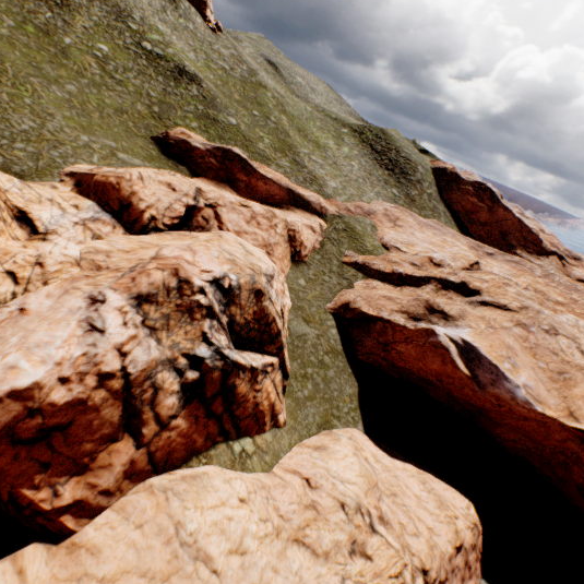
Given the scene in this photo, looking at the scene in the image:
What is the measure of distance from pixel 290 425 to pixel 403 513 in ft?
22.0

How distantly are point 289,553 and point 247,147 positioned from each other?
3540 centimetres

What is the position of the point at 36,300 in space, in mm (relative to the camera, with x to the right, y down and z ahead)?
(-11073, 337, 14544)

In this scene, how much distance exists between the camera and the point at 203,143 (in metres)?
31.4

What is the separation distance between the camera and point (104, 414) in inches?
491

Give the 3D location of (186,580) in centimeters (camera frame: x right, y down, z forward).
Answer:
(-344, 920, 1160)

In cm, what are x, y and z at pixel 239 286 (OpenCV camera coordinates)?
(-266, -34, 1735)

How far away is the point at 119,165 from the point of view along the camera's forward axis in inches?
1007

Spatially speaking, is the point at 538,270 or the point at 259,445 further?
the point at 538,270

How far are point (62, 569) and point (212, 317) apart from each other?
374 inches

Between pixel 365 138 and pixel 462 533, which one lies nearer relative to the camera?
pixel 462 533

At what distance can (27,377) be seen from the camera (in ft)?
35.0

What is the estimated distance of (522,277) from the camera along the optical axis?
46.7 m

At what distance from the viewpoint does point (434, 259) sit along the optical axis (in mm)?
36148

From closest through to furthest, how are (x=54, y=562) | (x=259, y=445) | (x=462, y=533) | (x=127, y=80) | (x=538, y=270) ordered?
(x=54, y=562)
(x=259, y=445)
(x=462, y=533)
(x=127, y=80)
(x=538, y=270)

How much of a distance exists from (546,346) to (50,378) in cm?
3436

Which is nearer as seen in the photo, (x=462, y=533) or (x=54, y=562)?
(x=54, y=562)

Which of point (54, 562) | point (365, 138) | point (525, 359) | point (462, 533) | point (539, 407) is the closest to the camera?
point (54, 562)

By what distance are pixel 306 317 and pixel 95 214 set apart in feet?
51.7

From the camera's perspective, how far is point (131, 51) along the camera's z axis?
117ft

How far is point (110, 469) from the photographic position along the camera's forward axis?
40.8ft

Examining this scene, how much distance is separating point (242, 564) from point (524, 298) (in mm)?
32790

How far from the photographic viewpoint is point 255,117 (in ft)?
142
